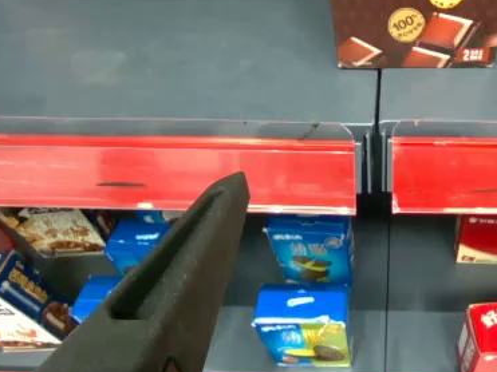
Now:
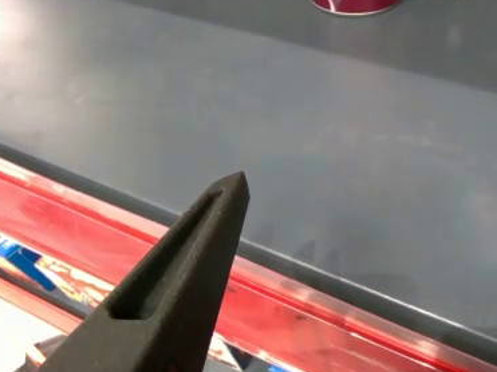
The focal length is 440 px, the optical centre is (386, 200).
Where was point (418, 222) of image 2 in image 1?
[38, 76]
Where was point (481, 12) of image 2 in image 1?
out of view
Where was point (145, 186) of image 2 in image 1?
out of view
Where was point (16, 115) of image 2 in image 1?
out of view
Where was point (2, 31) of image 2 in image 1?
out of view
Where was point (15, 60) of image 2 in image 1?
out of view
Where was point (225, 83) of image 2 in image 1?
out of view
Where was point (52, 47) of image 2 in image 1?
out of view
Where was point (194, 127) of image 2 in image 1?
out of view
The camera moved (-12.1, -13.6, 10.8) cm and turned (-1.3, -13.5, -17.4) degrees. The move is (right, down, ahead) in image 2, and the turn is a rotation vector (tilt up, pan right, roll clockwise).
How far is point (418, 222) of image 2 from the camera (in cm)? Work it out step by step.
Match in image 1: (38, 76)
Lens distortion: small
With the camera's turn undone = (38, 76) rotated by (1.3, 13.5, 17.4) degrees = (224, 9)
Disparity in y = 9 − 222 = -213 px
Pixels from centre = 9 − 200 = -191 px
Depth = (focal length × move down − pixels from centre × move ahead) ÷ disparity = (440 × (-13.6) − (-191) × 10.8) ÷ (-213) = (-5984 − (-2062.8)) ÷ (-213) = -3921.2 ÷ (-213) = 18.4 cm
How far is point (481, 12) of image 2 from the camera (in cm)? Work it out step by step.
Match in image 1: out of view, so can't triangulate
Depth ≈ 28.6 cm
